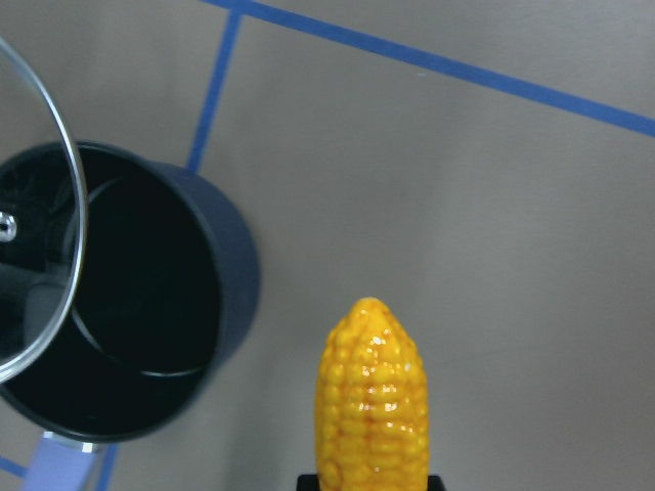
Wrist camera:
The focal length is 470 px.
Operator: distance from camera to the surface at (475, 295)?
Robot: 0.316 m
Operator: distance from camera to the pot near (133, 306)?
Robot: 0.352 m
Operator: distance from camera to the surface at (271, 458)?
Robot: 0.351 m
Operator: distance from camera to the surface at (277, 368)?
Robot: 0.344 m
